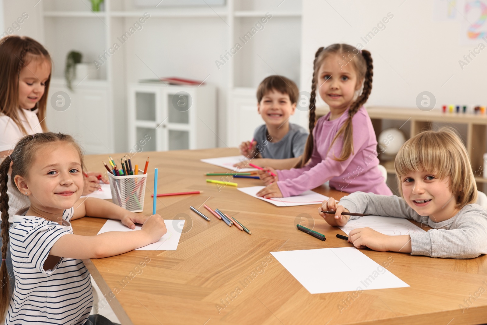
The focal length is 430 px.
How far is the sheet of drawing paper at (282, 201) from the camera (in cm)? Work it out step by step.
Edges: (238, 189), (328, 197)
True size across the line of sight ≈ 29.7 cm
Size in the image = √((328 − 238)² + (197 − 189)²) = 90 px
Depth = focal length × true size ÷ size in the image = 430 × 29.7 ÷ 90 = 141.9 cm
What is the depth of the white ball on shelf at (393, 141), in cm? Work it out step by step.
Edges: (378, 141), (405, 141)
True size across the line of sight ≈ 19.8 cm
Size in the image = 405 − 378 = 27 px
Depth = focal length × true size ÷ size in the image = 430 × 19.8 ÷ 27 = 315.3 cm
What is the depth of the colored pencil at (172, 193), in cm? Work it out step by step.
Edges: (151, 195), (200, 192)
True size across the line of sight ≈ 16.4 cm
Size in the image = √((200 − 151)² + (195 − 192)²) = 49 px
Depth = focal length × true size ÷ size in the image = 430 × 16.4 ÷ 49 = 143.9 cm
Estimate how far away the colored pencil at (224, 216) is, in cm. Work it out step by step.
Edges: (215, 208), (231, 225)
True size across the line of sight ≈ 6.5 cm
Size in the image = √((231 − 215)² + (225 − 208)²) = 23 px
Depth = focal length × true size ÷ size in the image = 430 × 6.5 ÷ 23 = 121.5 cm
